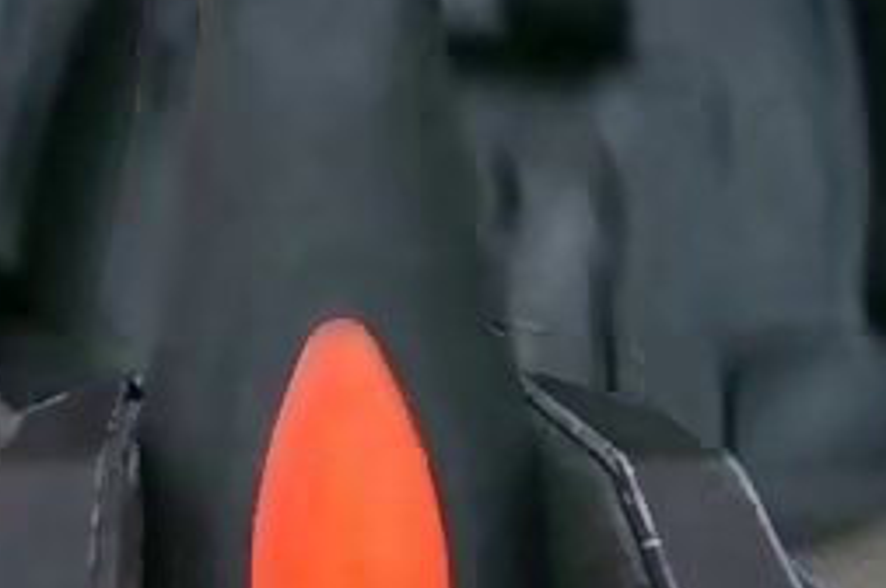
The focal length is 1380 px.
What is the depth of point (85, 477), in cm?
7.1
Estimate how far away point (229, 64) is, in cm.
8.9
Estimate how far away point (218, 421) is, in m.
0.077
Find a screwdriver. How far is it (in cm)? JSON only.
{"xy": [355, 544], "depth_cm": 7.1}
